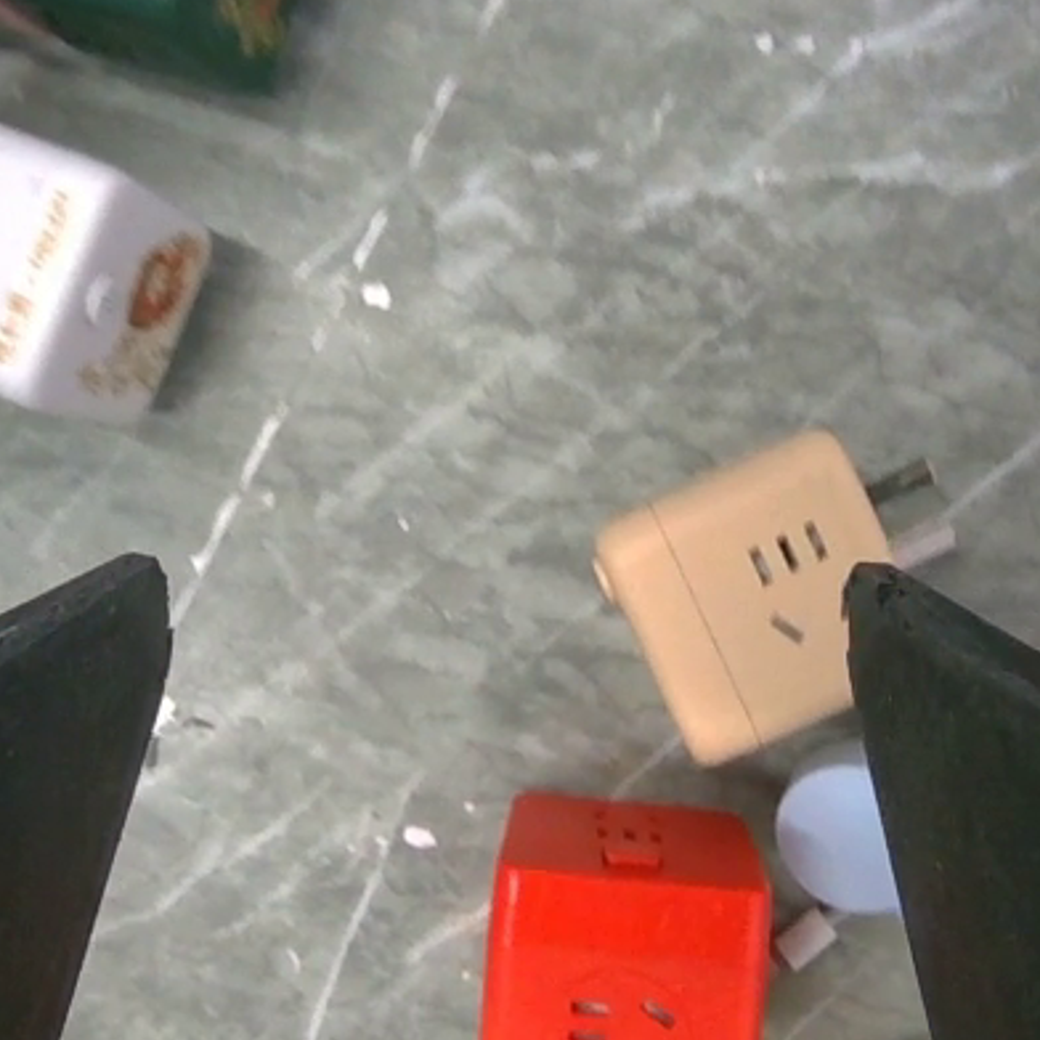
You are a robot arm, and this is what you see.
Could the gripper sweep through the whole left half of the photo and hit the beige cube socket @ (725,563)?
no
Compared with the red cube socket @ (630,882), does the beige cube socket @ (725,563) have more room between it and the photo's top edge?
no
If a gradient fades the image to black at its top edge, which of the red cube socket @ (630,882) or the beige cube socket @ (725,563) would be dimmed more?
the beige cube socket
